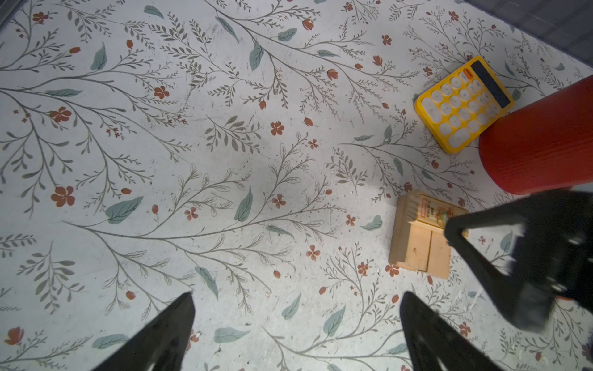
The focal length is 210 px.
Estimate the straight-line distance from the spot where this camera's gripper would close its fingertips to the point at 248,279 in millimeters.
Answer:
125

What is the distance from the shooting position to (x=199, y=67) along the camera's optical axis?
239 mm

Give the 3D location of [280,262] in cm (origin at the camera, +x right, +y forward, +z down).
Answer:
(-1.7, 21.3, 7.4)

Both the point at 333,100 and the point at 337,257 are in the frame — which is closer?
the point at 337,257

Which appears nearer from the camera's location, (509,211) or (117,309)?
(509,211)

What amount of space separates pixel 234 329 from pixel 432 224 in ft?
0.694

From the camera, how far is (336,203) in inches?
9.36

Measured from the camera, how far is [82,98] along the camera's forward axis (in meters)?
0.209

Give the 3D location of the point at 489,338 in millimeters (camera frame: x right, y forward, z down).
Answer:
(222, 239, 164)

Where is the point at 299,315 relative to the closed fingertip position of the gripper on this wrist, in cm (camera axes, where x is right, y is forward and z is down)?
(0.4, 11.2, 6.9)

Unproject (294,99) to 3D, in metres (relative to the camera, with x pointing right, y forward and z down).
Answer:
(-0.002, 0.254, -0.098)

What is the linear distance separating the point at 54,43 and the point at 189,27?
13.2 centimetres

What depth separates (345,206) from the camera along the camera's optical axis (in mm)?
239

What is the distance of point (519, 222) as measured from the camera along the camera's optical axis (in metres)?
0.123

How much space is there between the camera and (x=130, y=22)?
23.5cm

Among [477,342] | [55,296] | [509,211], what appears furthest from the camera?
[477,342]

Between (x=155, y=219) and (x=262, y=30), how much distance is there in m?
0.243

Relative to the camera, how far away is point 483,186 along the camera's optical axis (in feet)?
0.928

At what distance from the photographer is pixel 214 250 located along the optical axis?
0.204m

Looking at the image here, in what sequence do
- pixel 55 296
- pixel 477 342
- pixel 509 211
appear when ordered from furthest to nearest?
pixel 477 342, pixel 55 296, pixel 509 211

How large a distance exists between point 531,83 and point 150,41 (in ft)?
1.852

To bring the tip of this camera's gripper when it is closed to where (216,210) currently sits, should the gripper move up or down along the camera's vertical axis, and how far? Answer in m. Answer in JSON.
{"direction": "up", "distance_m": 0.028}

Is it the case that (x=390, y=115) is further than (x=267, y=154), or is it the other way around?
(x=390, y=115)

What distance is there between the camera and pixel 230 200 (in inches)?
8.50

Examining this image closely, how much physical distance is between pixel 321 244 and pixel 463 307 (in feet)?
0.598

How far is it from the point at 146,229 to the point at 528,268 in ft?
0.912

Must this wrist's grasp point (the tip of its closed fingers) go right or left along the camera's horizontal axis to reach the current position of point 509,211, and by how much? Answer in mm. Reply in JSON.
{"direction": "right", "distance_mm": 131}
